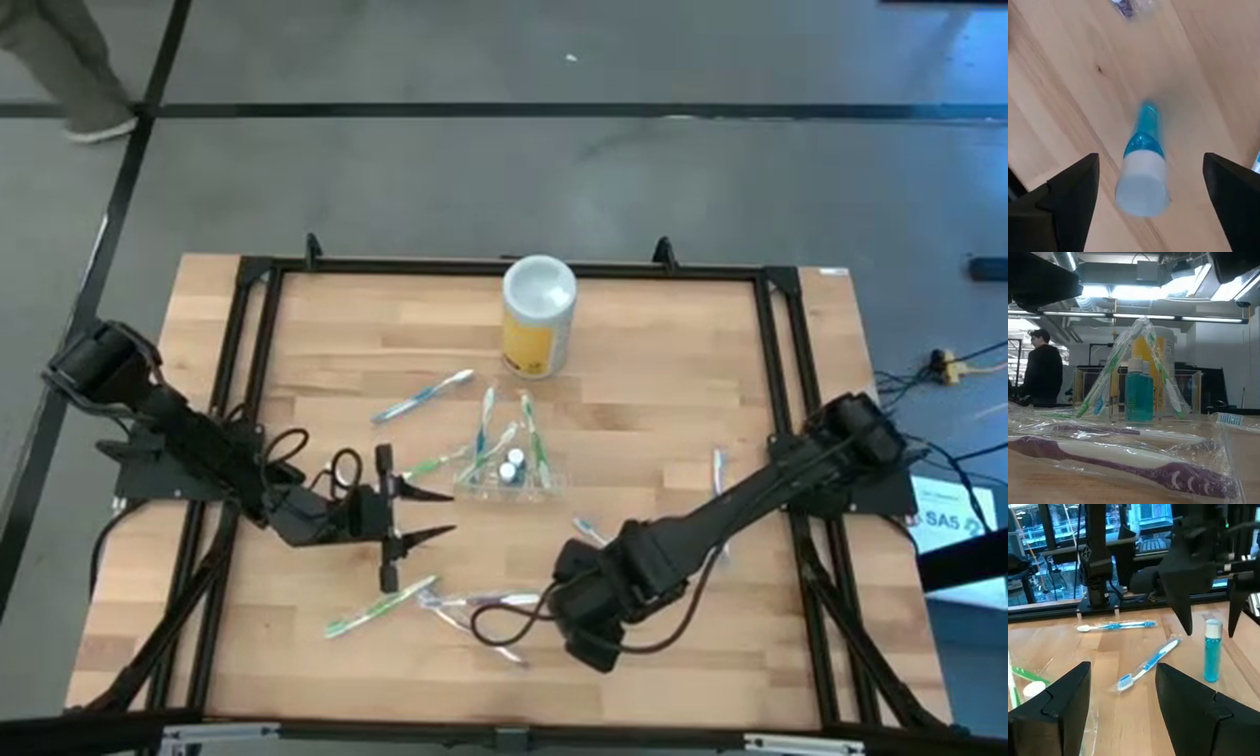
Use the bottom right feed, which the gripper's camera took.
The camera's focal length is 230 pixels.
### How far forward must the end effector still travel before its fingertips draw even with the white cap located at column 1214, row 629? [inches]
approximately 7.5 inches

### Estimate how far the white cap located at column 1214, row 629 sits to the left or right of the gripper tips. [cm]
14.0 centimetres to the right

